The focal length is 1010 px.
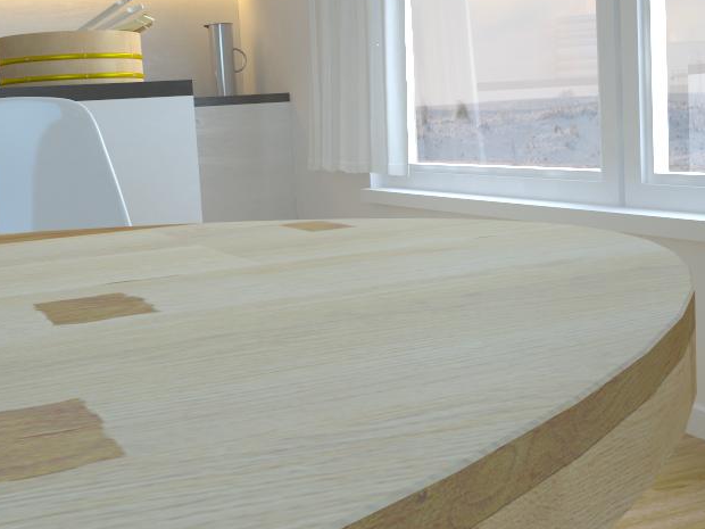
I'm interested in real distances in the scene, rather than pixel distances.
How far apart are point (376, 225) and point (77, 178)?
745 mm

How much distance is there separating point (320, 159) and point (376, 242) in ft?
10.8

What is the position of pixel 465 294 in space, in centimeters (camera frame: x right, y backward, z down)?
(7, -63, 2)

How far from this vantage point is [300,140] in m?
4.51

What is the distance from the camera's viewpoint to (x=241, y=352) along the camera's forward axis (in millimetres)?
508

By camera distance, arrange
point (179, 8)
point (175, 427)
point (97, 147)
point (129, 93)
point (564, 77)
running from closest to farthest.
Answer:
point (175, 427) → point (97, 147) → point (129, 93) → point (564, 77) → point (179, 8)

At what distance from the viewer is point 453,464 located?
1.10 feet

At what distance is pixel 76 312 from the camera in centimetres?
64

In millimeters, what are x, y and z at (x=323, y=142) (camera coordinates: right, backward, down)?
(-116, -3981, -484)

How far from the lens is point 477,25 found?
3327 millimetres

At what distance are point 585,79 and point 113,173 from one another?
1703 millimetres

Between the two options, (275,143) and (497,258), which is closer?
(497,258)

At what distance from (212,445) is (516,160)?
294cm

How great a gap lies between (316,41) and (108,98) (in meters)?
1.79

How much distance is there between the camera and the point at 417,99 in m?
3.73

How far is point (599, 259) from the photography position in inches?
28.9

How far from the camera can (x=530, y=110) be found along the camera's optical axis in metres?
3.13

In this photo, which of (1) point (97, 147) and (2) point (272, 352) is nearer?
(2) point (272, 352)

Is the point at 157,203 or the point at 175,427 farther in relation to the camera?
the point at 157,203

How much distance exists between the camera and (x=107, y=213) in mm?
1587

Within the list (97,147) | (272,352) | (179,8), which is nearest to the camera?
(272,352)

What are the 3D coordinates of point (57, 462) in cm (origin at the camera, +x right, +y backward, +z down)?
(-10, -36, 7)

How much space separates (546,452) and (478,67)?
3.08m
